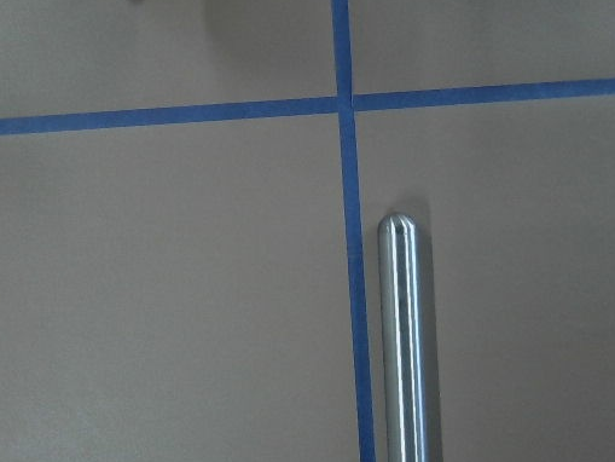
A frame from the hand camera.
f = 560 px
What's the 3D distance the point at (x=324, y=361) to the point at (x=520, y=208)? [m]
0.155
What is the distance between the camera and the point at (x=25, y=414)? [m]
0.353
Camera-to-point at (x=415, y=30) range? [m]
0.342
Tell me how far it is between the point at (x=140, y=277) and the point at (x=25, y=414). [m]
0.115
